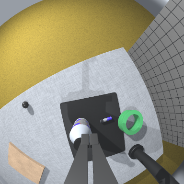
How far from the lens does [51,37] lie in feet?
4.458

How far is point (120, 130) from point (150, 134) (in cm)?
21.6

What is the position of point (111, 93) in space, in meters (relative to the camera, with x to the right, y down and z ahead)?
(0.090, 0.008, 0.380)

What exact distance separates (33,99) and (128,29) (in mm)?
2324

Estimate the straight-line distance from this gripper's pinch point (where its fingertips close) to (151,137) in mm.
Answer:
485

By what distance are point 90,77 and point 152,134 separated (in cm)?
48.2

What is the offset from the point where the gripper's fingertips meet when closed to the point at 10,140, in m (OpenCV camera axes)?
(-0.474, 0.227, 0.167)

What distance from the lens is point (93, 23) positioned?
1.513 metres

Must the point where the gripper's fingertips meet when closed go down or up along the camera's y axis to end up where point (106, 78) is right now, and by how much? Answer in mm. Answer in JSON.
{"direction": "up", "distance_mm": 127}

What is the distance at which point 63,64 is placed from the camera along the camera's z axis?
1.301 metres

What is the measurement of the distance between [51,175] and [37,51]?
1.806m

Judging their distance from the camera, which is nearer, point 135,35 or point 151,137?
point 151,137

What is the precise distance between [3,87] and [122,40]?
2.723 meters

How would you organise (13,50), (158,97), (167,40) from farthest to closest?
(13,50) → (158,97) → (167,40)

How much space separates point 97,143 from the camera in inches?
3.78

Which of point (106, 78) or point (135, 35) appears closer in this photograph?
point (106, 78)

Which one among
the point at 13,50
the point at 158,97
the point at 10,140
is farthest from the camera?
the point at 13,50

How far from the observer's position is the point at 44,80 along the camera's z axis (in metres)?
0.358

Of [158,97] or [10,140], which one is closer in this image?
[10,140]

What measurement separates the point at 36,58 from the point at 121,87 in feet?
5.152

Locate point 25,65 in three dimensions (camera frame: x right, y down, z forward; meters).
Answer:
(-1.249, -0.506, 1.226)

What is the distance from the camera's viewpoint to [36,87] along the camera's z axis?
0.349 metres

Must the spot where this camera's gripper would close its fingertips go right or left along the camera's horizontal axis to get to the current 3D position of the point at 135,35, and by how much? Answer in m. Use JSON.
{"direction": "right", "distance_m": 1.073}

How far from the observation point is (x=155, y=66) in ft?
1.311

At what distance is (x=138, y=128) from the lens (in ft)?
1.054

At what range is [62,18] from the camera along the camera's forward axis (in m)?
1.468

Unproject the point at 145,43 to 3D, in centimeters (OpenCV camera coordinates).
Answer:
(31.6, -28.3, 38.5)
